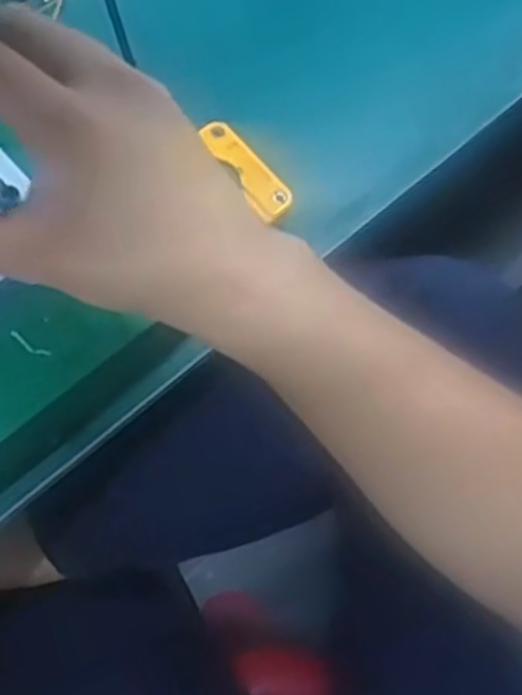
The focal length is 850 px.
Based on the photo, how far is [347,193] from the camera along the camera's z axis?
534 millimetres

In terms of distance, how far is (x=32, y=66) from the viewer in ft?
0.913

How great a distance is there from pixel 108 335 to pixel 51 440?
0.083 meters

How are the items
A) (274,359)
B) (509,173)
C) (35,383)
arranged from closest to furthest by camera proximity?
(274,359) < (35,383) < (509,173)

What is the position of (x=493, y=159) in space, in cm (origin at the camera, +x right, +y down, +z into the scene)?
(29.8, -24.2, 108.4)

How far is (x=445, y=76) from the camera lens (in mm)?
576

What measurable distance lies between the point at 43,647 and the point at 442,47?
0.493 metres

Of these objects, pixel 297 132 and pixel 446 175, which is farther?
pixel 446 175

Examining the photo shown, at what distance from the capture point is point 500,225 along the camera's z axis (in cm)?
113.3

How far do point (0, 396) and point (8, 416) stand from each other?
10mm

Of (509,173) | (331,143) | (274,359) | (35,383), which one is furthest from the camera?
(509,173)

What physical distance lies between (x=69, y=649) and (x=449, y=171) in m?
0.800

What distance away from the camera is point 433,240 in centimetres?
118.6

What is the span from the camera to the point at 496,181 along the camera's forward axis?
3.613 feet

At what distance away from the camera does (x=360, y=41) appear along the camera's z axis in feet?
1.872

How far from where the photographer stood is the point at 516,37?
591 mm

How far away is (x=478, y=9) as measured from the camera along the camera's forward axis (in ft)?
1.973

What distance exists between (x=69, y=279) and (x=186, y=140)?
0.214 ft

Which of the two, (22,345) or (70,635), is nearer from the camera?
(22,345)

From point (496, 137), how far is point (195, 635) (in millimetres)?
738

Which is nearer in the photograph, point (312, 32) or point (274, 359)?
point (274, 359)

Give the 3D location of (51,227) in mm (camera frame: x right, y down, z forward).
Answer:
(-74, -43, 293)

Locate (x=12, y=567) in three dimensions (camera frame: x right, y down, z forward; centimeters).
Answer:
(-16.7, 14.7, 57.6)
